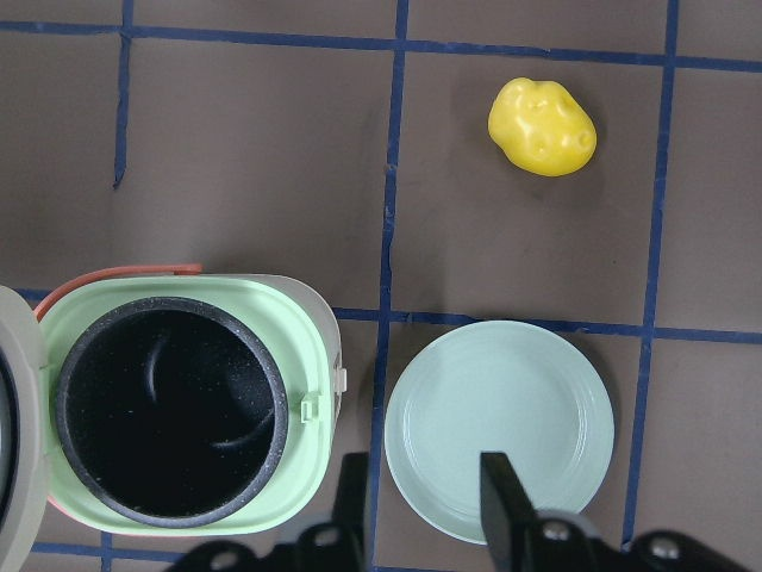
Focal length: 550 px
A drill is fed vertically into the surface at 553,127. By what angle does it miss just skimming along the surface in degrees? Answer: 85
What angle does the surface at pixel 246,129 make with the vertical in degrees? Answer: 90
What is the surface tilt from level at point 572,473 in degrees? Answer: 19
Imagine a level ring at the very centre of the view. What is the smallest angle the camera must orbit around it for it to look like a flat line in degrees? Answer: 86
